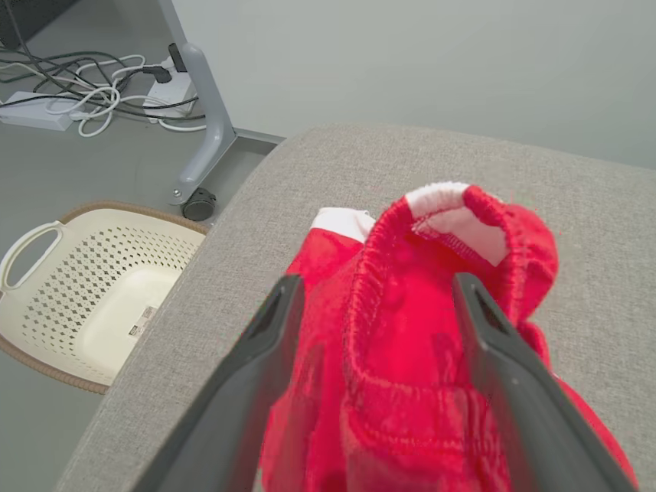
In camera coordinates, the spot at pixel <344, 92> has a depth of 0.594 m.
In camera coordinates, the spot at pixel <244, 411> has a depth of 0.070 m.
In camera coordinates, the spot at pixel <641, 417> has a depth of 0.163 m.
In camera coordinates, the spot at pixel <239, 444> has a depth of 0.065 m.
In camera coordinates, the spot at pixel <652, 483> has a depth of 0.148 m.
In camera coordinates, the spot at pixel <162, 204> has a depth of 0.788 m.
